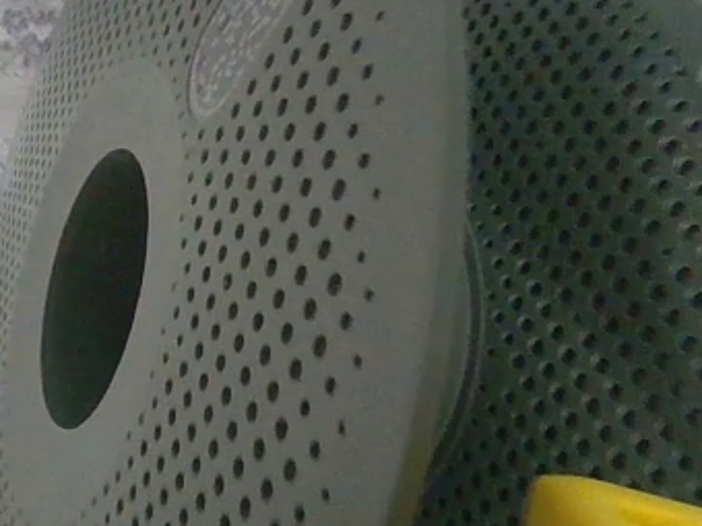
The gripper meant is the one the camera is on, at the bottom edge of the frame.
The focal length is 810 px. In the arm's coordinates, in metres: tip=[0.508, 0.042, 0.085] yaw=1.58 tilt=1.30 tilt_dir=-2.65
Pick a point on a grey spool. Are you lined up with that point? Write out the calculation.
Grey spool: pixel (257, 236)
Spot straight below the gripper: (247, 522)
Gap right in the image ≈ 0.013 m
Gap up in the image ≈ 0.031 m
Image right, in the arm's axes = (cos(yaw), sin(yaw)) = (cos(1.58), sin(1.58)) = (-0.009, 1.000)
Image up, in the arm's axes = (-sin(yaw), cos(yaw)) = (-1.000, -0.009)
Move = gap right · image right + gap up · image up = 0.013 · (-0.009, 1.000) + 0.031 · (-1.000, -0.009) = (-0.031, 0.013) m
Target = tip + move = (0.508, 0.042) + (-0.031, 0.013) = (0.477, 0.055) m
Distance to move = √((-0.031)² + 0.013²) = 0.034 m
Lined up (within 0.02 m)? 0.034 ≥ 0.02, so no
